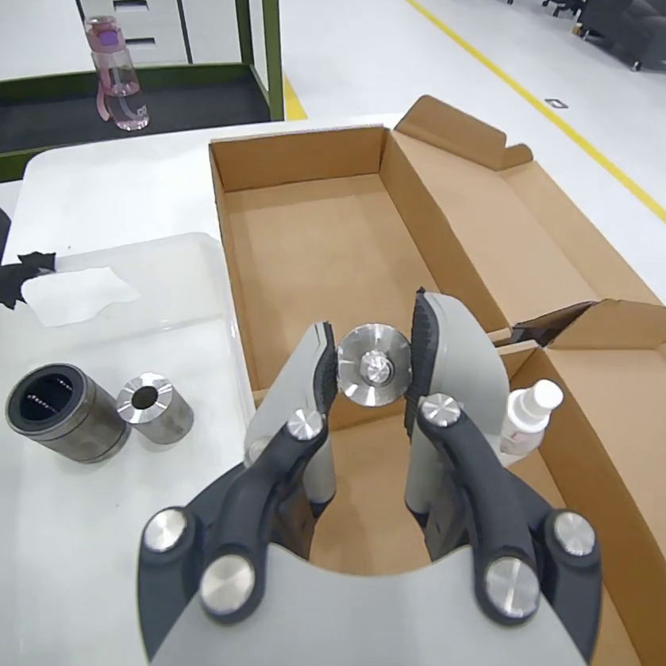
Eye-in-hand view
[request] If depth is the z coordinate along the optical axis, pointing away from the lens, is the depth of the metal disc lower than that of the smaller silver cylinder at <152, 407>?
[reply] yes
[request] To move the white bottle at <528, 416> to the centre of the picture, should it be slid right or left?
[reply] left
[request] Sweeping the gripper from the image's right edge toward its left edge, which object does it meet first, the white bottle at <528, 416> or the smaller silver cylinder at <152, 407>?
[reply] the white bottle
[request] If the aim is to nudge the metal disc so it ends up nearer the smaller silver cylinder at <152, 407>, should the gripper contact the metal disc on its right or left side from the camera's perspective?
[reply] right
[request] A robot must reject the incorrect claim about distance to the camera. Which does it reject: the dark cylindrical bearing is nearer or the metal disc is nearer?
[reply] the dark cylindrical bearing is nearer
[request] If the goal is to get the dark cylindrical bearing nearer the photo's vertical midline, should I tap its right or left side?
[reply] left
